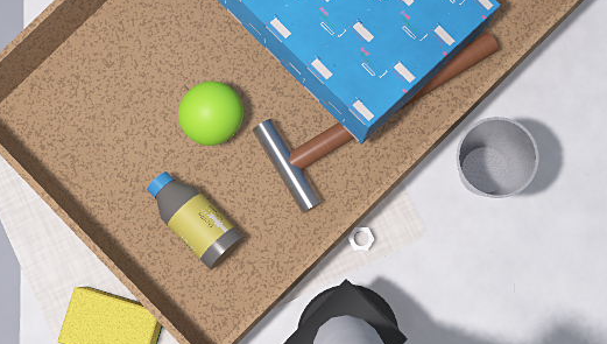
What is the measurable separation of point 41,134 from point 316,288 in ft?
1.19

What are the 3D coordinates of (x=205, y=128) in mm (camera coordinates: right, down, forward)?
(-105, -46, 936)

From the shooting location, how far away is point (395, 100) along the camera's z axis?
894 mm

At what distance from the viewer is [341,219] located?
0.97 metres

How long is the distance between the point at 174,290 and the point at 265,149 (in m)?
0.19

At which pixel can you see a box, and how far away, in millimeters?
(341, 4), 918 millimeters

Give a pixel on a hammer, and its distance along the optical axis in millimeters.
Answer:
(340, 135), 962 millimeters

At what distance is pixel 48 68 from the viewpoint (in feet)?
3.37

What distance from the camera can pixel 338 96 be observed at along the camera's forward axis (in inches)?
35.10

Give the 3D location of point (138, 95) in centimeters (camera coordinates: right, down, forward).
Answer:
(-19.0, -8.9, 101.4)

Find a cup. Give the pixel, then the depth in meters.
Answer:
(496,158), 0.967 meters

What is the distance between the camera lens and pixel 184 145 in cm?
100.2

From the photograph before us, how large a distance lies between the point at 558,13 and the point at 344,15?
22.8 cm

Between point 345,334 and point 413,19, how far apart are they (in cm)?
36.3

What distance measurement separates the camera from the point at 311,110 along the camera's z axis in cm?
99.3

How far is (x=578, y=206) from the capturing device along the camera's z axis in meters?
0.96

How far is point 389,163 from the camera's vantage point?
0.98 m

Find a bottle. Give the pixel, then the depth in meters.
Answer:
[195, 220], 0.938 meters
